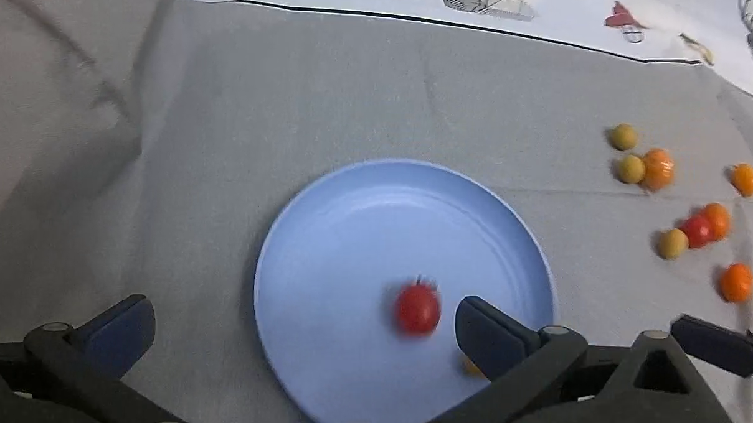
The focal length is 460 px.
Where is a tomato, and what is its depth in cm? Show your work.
Pixel: (416, 310)
Opposite edges: (395, 306), (440, 306)
Apparent size = 440 - 395 = 45 px
Real size ~ 2.8 cm
Distance = focal length * real size / apparent size = 460 * 2.8 / 45 = 28.6 cm
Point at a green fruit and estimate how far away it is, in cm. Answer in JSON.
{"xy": [624, 135], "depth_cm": 36.9}
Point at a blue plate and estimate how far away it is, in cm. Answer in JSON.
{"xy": [368, 228], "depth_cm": 31.1}
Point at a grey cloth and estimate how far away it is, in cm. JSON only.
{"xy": [150, 127], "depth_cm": 35.6}
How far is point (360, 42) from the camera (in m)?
0.431
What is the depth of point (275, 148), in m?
0.356
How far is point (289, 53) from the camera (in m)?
0.415
